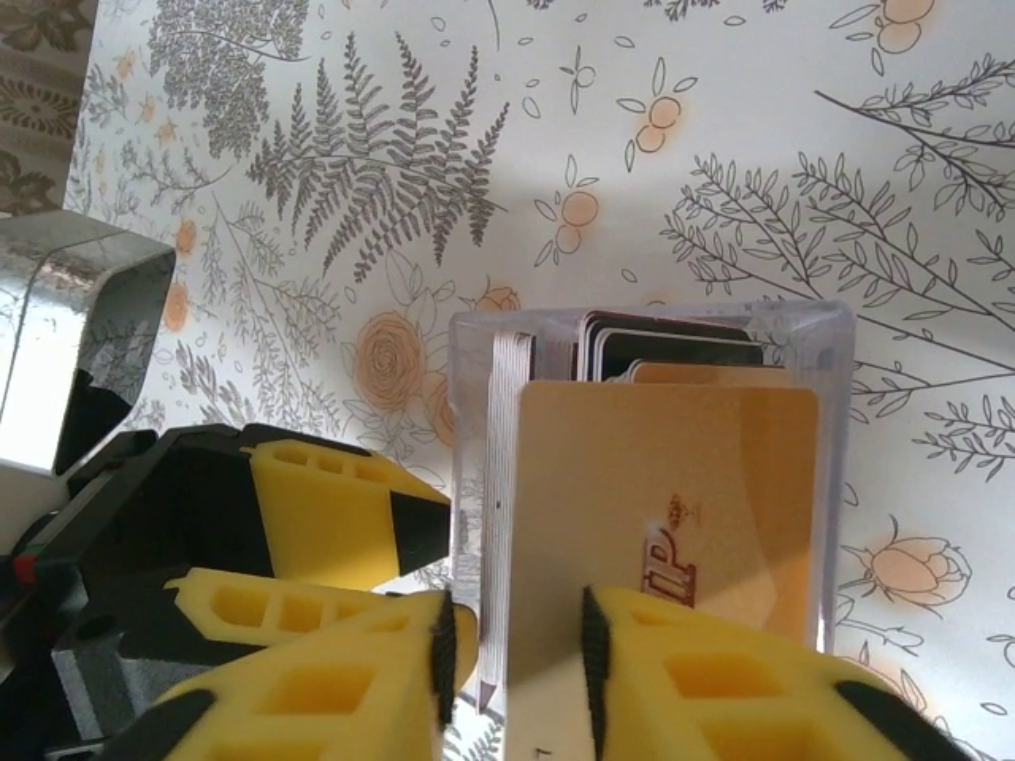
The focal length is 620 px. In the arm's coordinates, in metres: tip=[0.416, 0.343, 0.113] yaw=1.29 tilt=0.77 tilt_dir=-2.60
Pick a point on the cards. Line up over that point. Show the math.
Cards: pixel (682, 478)
Where the gripper would land: (535, 608)
Gap right in the image ≈ 0.019 m
Gap up in the image ≈ 0.019 m
Image right, in the arm's axes = (cos(yaw), sin(yaw)) = (cos(1.29), sin(1.29)) = (0.277, 0.961)
Image up, in the arm's axes = (-sin(yaw), cos(yaw)) = (-0.961, 0.277)
Move = gap right × image right + gap up × image up = 0.019 × (0.277, 0.961) + 0.019 × (-0.961, 0.277) = (-0.013, 0.024) m
Goal = tip + move = (0.416, 0.343) + (-0.013, 0.024) = (0.403, 0.367) m
Distance to move = √((-0.013)² + 0.024²) = 0.027 m
Lined up before moving (within 0.02 m)? 0.027 ≥ 0.02, so no
